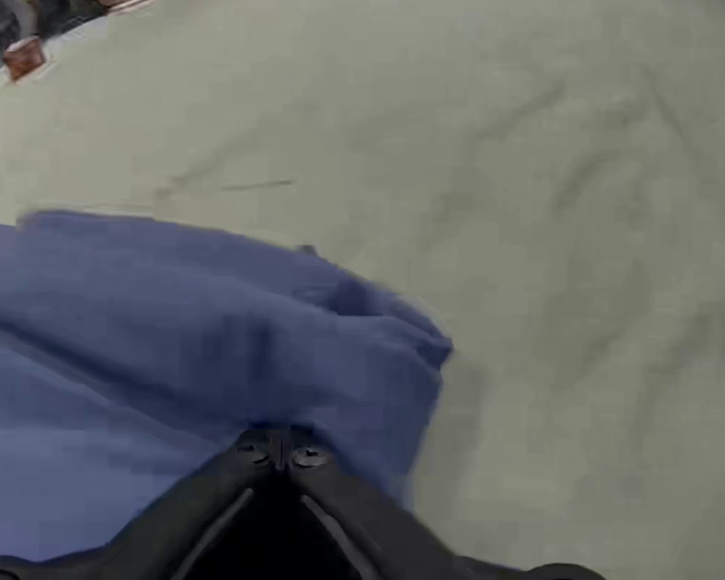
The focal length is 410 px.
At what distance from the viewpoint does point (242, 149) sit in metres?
0.226

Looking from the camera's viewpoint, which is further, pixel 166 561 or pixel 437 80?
pixel 437 80

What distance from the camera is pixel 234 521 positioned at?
0.232 ft

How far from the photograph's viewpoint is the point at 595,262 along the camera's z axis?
0.156 m

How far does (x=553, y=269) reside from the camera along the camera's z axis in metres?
0.156

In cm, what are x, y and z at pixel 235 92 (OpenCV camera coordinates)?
(-9.3, -15.0, 27.4)

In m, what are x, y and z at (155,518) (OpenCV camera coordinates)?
(-0.038, 0.046, 0.064)

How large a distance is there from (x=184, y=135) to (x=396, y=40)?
191 mm

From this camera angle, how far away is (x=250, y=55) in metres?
0.315

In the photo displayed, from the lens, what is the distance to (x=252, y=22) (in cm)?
37.8

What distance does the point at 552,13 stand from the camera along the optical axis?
329 millimetres

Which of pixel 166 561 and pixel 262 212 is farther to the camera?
pixel 262 212

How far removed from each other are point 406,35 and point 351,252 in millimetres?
242

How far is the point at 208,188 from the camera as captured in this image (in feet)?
0.682

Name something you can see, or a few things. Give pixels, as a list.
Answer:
- blue shirt [123,367]

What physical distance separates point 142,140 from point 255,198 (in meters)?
0.131

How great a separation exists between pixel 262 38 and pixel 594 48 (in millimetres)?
312

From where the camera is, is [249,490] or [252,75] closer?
[249,490]
